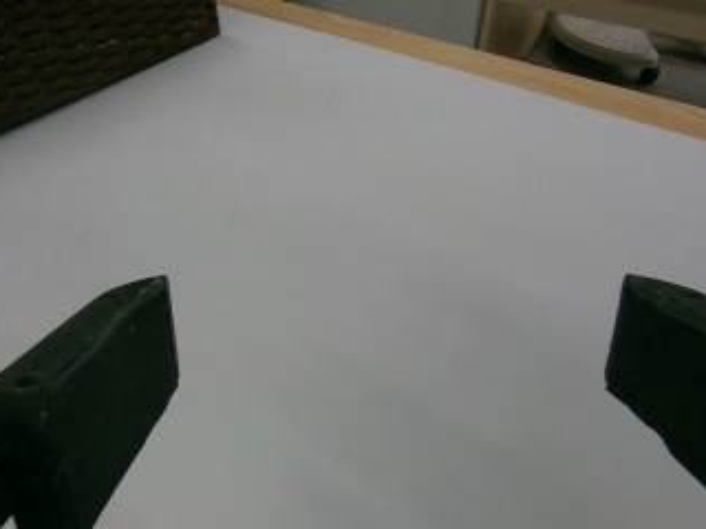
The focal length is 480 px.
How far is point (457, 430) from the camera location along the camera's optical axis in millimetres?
208

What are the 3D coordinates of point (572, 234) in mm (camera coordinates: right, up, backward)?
(133, 18, -290)

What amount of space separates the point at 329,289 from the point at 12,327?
16.9 cm

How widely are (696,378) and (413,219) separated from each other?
232 mm

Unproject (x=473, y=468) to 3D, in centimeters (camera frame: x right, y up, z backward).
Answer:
(4.9, -8.4, -19.7)

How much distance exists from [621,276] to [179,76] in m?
0.40

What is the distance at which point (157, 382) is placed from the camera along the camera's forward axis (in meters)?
0.08

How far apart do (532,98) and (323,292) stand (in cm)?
26.8

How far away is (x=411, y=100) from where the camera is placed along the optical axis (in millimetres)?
404

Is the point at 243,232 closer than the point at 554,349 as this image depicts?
No

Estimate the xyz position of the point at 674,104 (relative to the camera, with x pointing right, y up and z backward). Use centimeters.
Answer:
(28.7, 14.3, -42.8)

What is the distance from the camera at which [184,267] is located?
0.28 m

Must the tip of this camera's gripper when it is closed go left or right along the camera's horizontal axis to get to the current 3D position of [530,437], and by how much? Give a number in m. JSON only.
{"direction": "right", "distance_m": 0.068}

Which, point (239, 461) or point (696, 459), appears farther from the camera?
point (239, 461)

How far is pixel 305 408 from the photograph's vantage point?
216 mm

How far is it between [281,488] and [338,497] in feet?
0.08

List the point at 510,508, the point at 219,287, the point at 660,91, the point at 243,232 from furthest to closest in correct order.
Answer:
1. the point at 660,91
2. the point at 243,232
3. the point at 219,287
4. the point at 510,508

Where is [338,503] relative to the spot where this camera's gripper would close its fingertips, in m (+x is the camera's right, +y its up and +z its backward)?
(-0.013, -0.088, -0.076)

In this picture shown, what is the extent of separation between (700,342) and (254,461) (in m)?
0.17

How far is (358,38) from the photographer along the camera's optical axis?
532 mm

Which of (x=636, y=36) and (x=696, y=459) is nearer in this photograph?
(x=696, y=459)

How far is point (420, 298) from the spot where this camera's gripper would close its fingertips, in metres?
0.15

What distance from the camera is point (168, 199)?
319mm

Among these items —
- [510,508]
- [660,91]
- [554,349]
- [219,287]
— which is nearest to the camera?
[510,508]

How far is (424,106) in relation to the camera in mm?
396

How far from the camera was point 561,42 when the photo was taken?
5.979 ft

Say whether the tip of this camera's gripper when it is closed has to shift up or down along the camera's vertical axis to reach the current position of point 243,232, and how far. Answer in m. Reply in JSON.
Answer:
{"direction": "up", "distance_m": 0.026}
